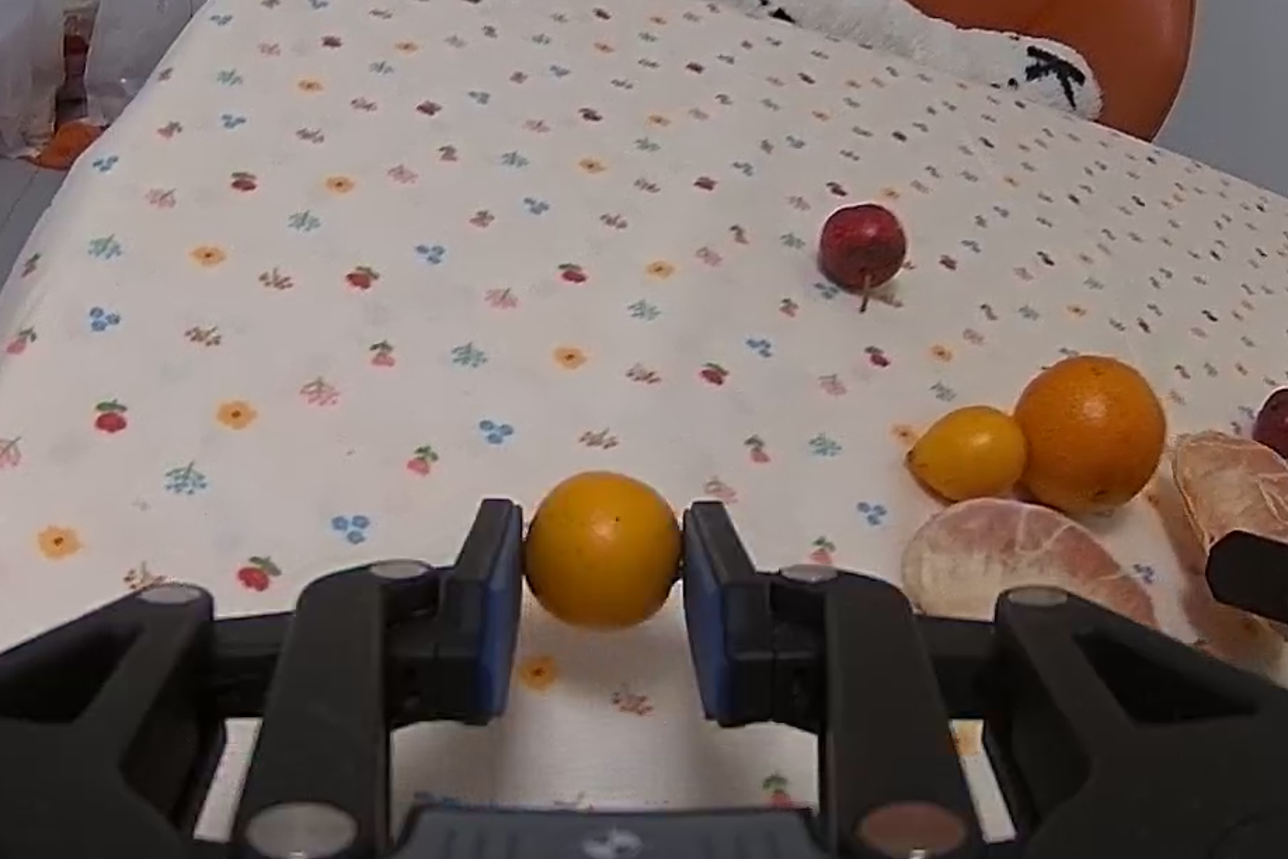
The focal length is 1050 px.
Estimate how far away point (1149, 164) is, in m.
0.504
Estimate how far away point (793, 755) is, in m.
0.180
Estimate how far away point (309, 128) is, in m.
0.287
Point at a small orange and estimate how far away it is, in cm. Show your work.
Pixel: (604, 549)
Edge pixels: (603, 472), (603, 629)
Size in pixels = 629 − 472 = 157 px
Actual size ≈ 2.3 cm
Depth = focal length × actual size / size in pixels = 1050 × 2.3 / 157 = 15.4 cm
